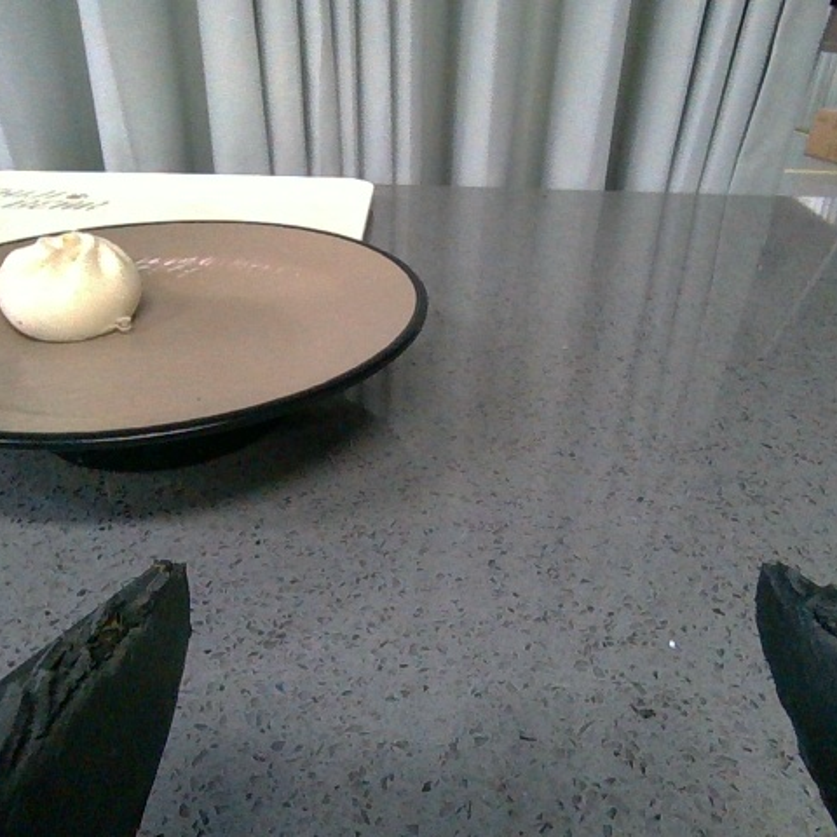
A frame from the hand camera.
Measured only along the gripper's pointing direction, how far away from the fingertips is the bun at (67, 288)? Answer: 194 mm.
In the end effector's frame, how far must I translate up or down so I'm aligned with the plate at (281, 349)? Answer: 49 mm down.
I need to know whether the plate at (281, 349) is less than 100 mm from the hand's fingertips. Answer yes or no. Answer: No.
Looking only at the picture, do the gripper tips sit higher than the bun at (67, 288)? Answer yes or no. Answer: No.
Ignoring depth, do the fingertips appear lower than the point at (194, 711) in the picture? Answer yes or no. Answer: No.
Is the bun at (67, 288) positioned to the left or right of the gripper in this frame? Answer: Left.
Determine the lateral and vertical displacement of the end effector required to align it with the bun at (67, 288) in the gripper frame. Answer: 144 mm left / 22 mm down.
